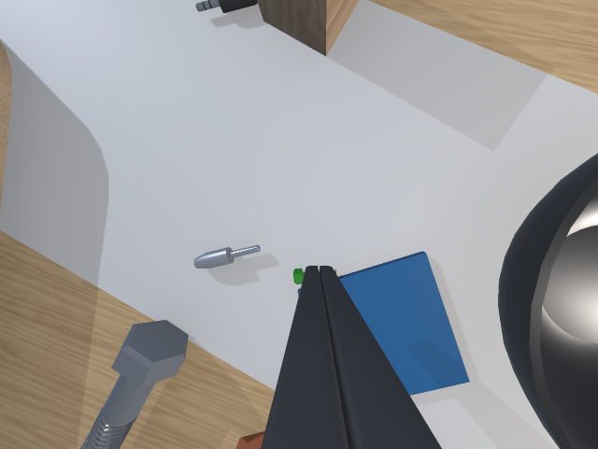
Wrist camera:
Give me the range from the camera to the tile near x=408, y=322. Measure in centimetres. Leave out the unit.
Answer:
11.9
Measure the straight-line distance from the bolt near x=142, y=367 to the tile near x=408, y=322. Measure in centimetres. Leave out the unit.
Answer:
13.8
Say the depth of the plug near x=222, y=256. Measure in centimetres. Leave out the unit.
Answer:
12.5
